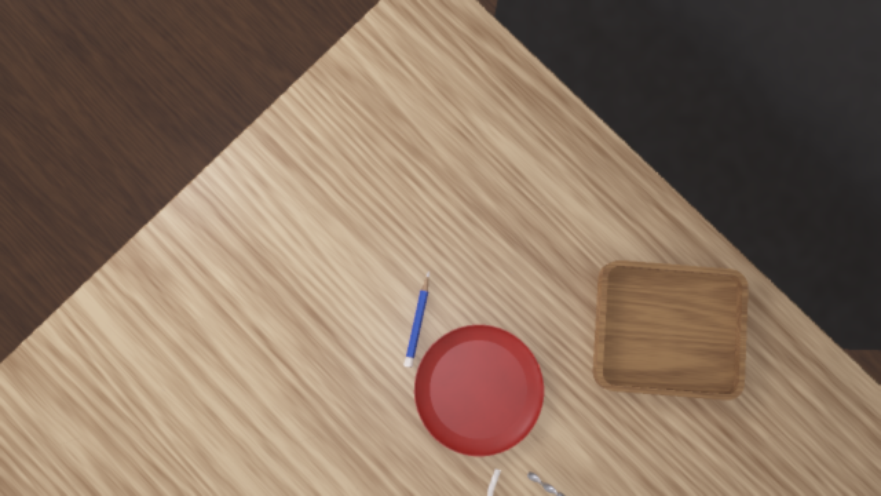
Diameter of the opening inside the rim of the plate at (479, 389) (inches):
6
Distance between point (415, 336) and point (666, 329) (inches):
11
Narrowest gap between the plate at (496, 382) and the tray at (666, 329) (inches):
2
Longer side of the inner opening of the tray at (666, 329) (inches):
6
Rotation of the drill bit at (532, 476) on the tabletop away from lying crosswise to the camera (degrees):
35
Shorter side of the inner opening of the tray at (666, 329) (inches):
5
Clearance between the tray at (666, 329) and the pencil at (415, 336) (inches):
8
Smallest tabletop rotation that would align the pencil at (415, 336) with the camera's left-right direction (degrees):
78
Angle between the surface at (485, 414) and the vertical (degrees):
90
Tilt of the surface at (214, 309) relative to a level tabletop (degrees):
0
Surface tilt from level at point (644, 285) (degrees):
0
